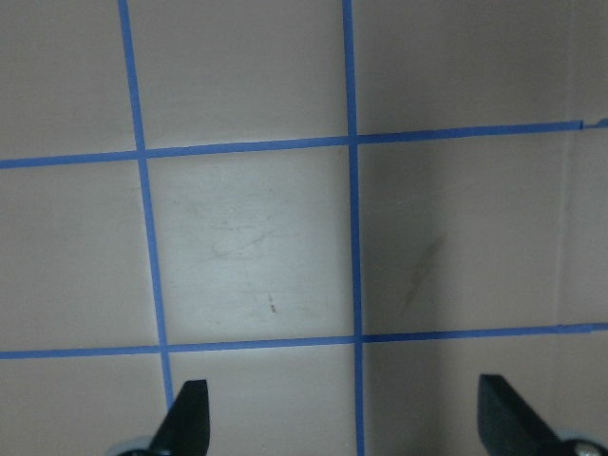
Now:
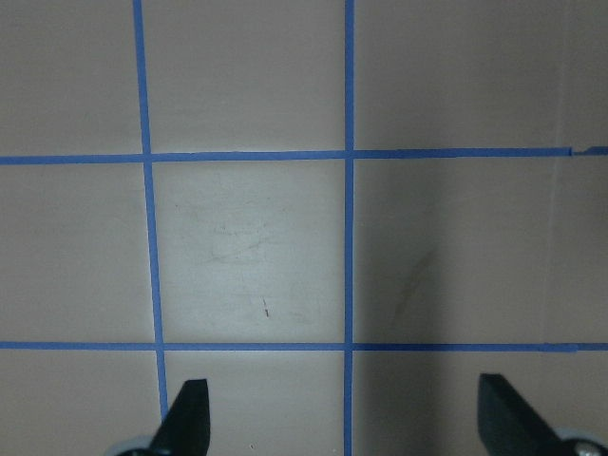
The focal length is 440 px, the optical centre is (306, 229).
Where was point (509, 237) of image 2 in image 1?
[519, 219]
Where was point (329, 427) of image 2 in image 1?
[342, 421]
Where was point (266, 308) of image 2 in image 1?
[272, 303]
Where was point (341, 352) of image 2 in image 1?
[351, 345]
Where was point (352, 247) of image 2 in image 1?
[359, 237]
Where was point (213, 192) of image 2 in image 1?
[212, 186]
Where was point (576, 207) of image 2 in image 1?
[586, 185]
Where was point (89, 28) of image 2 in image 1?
[73, 19]
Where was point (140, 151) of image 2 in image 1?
[133, 148]
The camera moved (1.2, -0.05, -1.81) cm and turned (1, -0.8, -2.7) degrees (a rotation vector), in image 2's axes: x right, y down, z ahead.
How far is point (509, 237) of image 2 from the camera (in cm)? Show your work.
Match in image 1: (519, 219)
Lens distortion: small
Without the rotation = (519, 219) rotated by (-1, 0.8, 2.7) degrees = (527, 237)
Disparity in x = 527 - 509 = 18 px
Pixels from centre = 527 - 306 = 221 px
Depth = (focal length * move right - pixels from centre * move ahead) / disparity = (440 * 1.2 - 221 * (-1.81)) / 18 = (528 - (-400.01)) / 18 = 928.01 / 18 = 51.6 cm
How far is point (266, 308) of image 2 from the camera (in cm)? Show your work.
Match in image 1: (272, 303)
Lens distortion: small
Without the rotation = (272, 303) rotated by (-1, 0.8, 2.7) degrees = (274, 309)
Disparity in x = 274 - 266 = 8 px, too small to triangulate
Depth ~ 54.8 cm
